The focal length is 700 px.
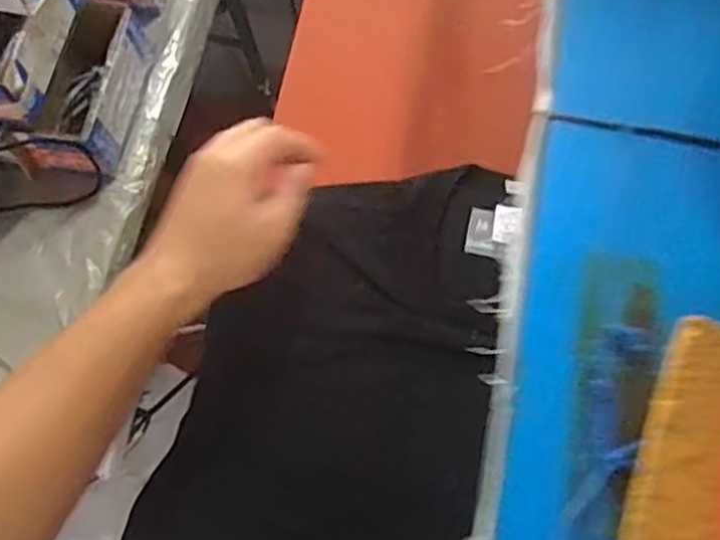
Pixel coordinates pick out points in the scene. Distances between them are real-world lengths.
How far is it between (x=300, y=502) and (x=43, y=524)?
0.621ft

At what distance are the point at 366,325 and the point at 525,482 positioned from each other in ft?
0.615

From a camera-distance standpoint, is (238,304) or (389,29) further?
(389,29)

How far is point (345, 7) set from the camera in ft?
1.986

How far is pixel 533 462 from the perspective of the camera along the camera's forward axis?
1.157 feet

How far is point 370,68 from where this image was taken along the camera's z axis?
1.907 ft

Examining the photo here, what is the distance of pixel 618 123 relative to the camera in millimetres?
412

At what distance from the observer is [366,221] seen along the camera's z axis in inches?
20.40

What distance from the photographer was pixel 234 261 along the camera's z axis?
415mm

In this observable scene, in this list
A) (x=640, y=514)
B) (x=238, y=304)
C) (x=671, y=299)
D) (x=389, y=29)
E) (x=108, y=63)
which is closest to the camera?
(x=640, y=514)

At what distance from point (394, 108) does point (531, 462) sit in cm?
31.4

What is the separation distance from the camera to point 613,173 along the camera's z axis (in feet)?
1.320

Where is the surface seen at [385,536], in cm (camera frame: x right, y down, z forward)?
(1.8, 18.7, 50.1)

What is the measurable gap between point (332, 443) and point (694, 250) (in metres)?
0.276

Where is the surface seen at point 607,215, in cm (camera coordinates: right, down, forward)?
(14.0, -3.1, 39.4)

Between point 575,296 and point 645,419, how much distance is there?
0.232 feet

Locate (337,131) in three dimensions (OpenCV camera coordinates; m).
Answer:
(-0.017, -0.110, 0.551)

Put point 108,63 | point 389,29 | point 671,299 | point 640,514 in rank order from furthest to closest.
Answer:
point 108,63 → point 389,29 → point 671,299 → point 640,514

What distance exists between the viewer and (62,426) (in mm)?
370

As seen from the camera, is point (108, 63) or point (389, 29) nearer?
point (389, 29)

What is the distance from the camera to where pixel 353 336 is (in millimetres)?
510

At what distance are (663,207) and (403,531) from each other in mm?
281
